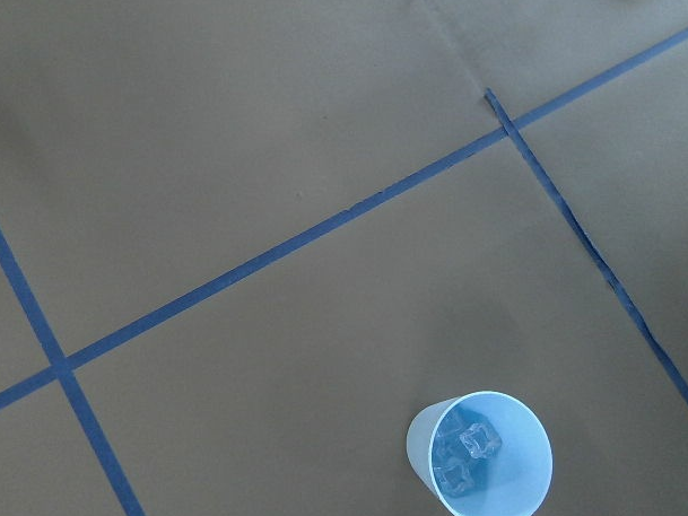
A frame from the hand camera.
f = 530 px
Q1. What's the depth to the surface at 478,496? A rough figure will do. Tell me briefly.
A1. I'd say 35 centimeters.

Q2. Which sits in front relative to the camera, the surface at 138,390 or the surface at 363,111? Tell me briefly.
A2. The surface at 138,390 is in front.

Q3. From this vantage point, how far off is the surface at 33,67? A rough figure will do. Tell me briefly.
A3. 40 centimeters or so.

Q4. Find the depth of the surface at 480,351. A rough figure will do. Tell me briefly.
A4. Depth: 41 centimeters.

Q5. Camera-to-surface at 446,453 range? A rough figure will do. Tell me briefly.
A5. Close to 37 centimeters.

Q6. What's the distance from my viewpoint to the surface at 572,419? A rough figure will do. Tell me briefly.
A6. The camera is 41 centimeters from the surface at 572,419.

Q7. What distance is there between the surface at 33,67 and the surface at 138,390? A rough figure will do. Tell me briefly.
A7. Around 26 centimeters.

